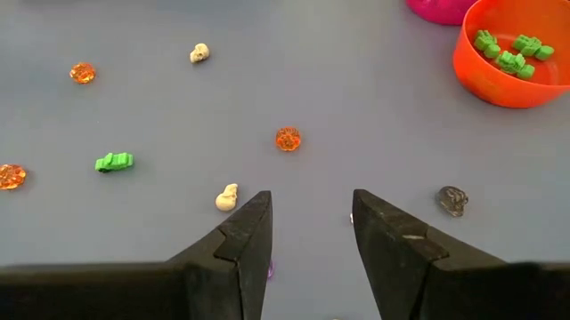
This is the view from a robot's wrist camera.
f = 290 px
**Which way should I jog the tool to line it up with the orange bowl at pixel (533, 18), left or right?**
Right.

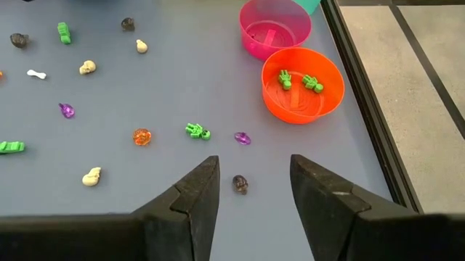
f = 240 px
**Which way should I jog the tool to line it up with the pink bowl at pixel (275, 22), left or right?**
Right.

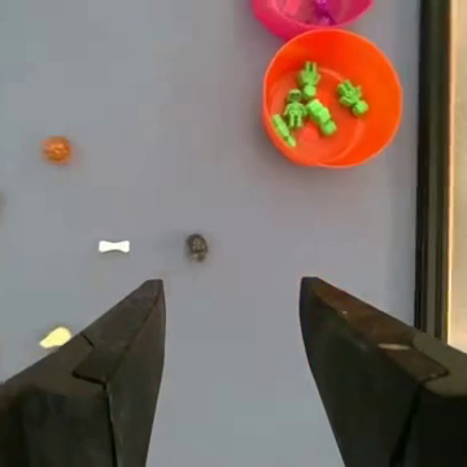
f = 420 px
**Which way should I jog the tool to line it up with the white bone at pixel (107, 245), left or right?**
Left.

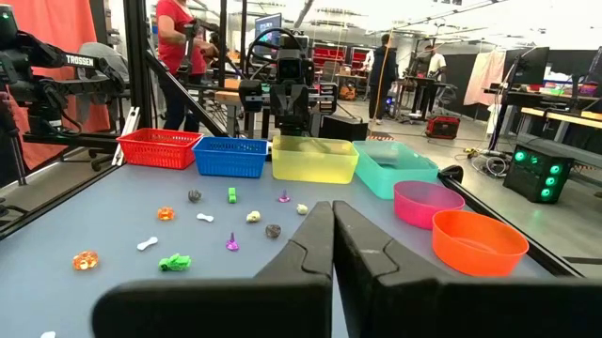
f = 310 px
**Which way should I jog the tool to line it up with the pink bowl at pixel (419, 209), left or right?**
Right.

